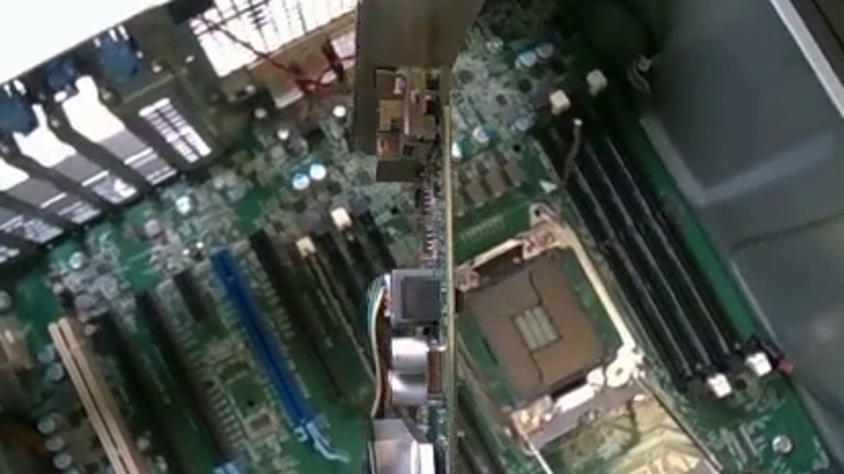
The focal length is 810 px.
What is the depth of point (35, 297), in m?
0.392
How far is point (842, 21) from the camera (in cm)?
23.4
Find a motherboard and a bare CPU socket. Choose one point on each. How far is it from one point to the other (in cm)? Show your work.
Motherboard: at (186, 346), depth ≈ 38.5 cm
Bare CPU socket: at (536, 325), depth ≈ 37.6 cm
Gap in the image plane ≈ 16.5 cm
Depth gap = 38.5 - 37.6 = 0.9 cm
Straight-line distance = sqrt(gap in the image plane^2 + depth gap^2) = sqrt(16.5^2 + 0.9^2) = 16.5 cm
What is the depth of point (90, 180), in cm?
34.6
